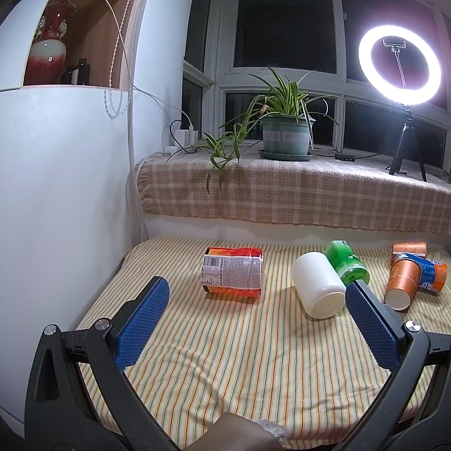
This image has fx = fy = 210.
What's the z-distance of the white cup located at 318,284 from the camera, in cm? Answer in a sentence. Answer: The white cup located at 318,284 lies at roughly 30.2 cm from the camera.
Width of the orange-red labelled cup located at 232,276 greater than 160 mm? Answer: No
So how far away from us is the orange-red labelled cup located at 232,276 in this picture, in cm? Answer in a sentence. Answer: The orange-red labelled cup located at 232,276 lies at roughly 32.7 cm from the camera.
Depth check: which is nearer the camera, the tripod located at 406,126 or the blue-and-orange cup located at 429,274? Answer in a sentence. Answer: Looking at the tripod located at 406,126 and the blue-and-orange cup located at 429,274, what sits nearer the lens is the blue-and-orange cup.
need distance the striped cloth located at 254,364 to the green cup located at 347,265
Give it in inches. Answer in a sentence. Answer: The direct distance between the striped cloth located at 254,364 and the green cup located at 347,265 works out to 8.9 in.
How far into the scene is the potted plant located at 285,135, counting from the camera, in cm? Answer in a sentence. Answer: The z-distance from the camera to the potted plant located at 285,135 is 51.1 cm.
